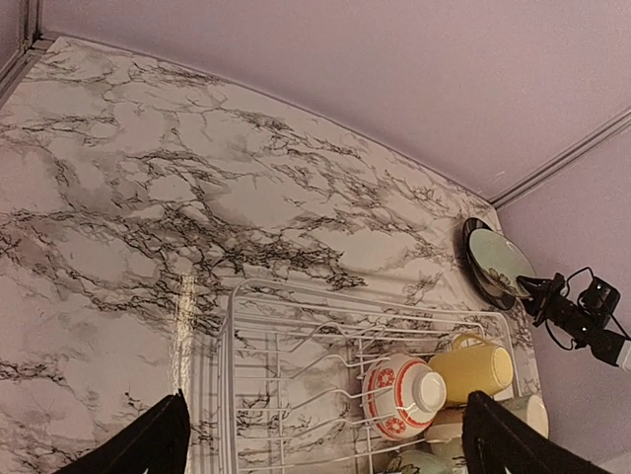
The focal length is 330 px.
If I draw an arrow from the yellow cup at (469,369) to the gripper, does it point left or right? Left
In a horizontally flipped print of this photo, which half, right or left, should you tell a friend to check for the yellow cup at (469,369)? Left
